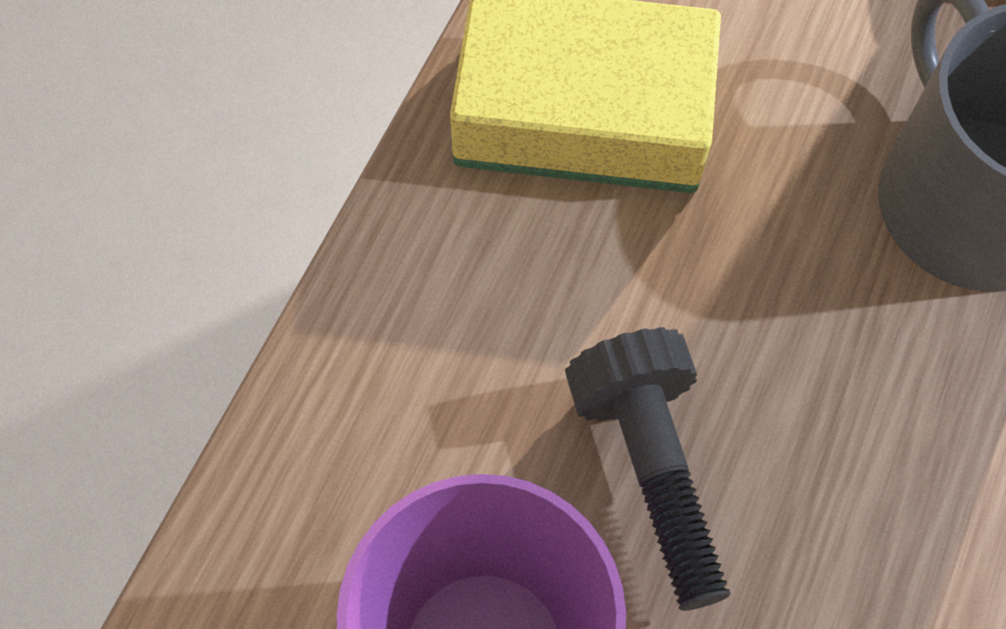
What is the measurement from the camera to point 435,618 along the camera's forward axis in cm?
46.7

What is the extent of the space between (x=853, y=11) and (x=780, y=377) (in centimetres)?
18.8

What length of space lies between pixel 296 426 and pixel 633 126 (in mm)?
181

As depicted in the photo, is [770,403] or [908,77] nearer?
[770,403]

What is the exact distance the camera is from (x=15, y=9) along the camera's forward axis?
1648mm

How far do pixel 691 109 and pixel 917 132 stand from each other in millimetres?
89

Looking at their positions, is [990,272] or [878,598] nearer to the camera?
[878,598]

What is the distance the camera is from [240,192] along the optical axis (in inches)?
60.62

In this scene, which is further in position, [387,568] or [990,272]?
[990,272]

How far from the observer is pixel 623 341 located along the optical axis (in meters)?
0.47

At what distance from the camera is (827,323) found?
0.52 meters

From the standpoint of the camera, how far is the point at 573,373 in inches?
18.76

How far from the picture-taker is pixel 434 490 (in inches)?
16.08

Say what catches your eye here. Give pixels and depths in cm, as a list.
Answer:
- bolt (639, 401): 47.1 cm

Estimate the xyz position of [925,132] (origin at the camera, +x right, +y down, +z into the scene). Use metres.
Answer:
(0.162, -0.070, 0.486)

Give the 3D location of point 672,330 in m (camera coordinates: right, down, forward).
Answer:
(0.064, 0.006, 0.476)

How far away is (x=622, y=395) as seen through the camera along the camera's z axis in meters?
0.47

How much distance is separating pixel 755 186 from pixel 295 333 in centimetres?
20.6
